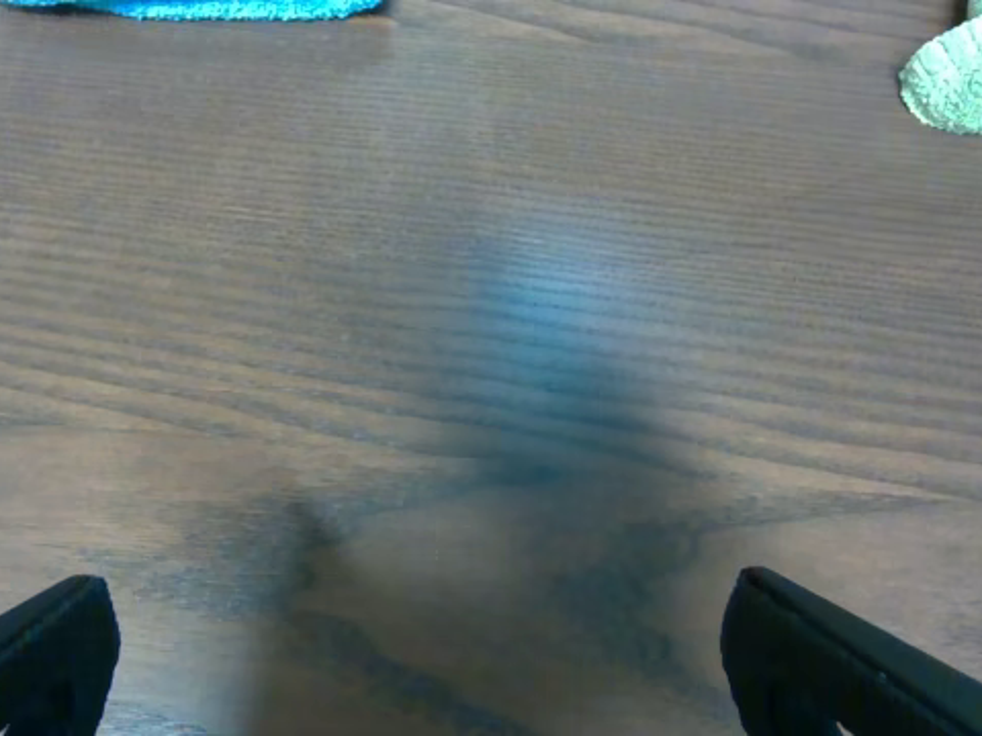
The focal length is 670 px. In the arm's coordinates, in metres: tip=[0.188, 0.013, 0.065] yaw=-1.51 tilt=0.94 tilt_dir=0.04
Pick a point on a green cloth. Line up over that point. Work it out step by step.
Green cloth: pixel (978, 78)
Going straight down, the gripper lands at: (393, 649)
Gap right in the picture ≈ 0.209 m
Gap up in the picture ≈ 0.192 m
Picture right, in the arm's axes = (cos(yaw), sin(yaw)) = (cos(-1.51), sin(-1.51)) = (0.061, -0.998)
Picture up, in the arm's axes = (-sin(yaw), cos(yaw)) = (0.998, 0.061)
Move = gap right × picture right + gap up × picture up = 0.209 × (0.061, -0.998) + 0.192 × (0.998, 0.061) = (0.204, -0.197) m
Goal = tip + move = (0.188, 0.013) + (0.204, -0.197) = (0.392, -0.184) m
Length of the move = √(0.204² + (-0.197)²) = 0.284 m
Lined up to begin with (within 0.02 m)? 0.284 ≥ 0.02, so no
